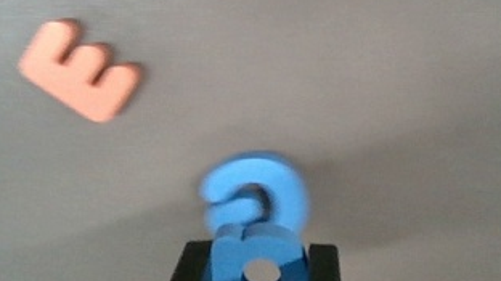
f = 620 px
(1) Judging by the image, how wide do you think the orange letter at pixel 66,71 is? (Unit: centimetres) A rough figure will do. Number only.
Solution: 2
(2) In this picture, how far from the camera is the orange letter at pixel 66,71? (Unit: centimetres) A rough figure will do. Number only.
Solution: 19
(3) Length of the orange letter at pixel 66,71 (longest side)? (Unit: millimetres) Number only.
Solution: 33
